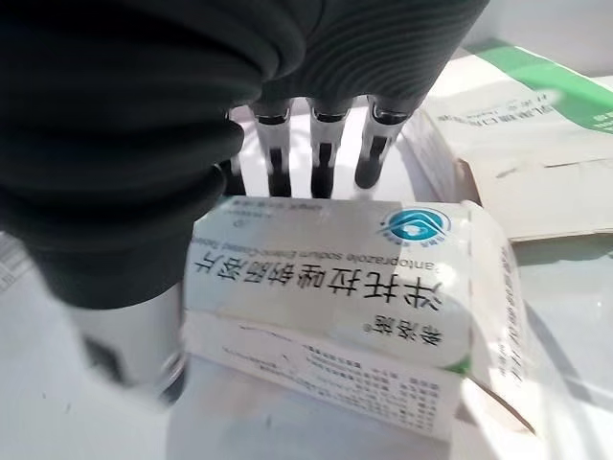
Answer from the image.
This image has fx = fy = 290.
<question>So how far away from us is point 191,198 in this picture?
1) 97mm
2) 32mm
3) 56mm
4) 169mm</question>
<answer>3</answer>
